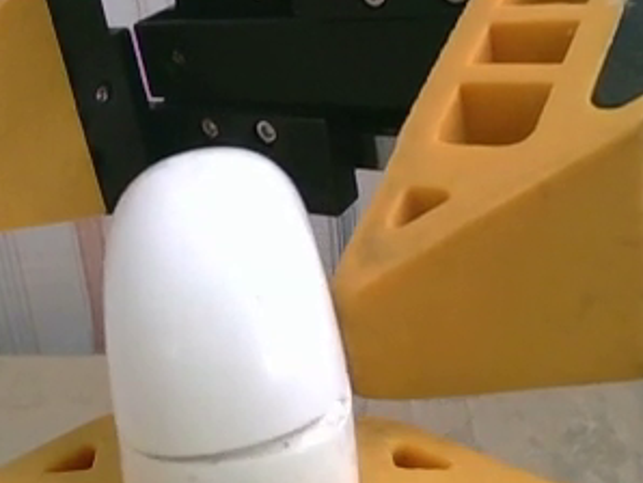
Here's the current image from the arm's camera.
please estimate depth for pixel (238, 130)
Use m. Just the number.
0.18
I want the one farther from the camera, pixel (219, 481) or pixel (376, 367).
pixel (376, 367)
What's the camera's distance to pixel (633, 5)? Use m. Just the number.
0.10
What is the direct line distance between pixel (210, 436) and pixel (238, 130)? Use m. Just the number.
0.12
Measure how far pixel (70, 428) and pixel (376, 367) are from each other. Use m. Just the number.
0.58
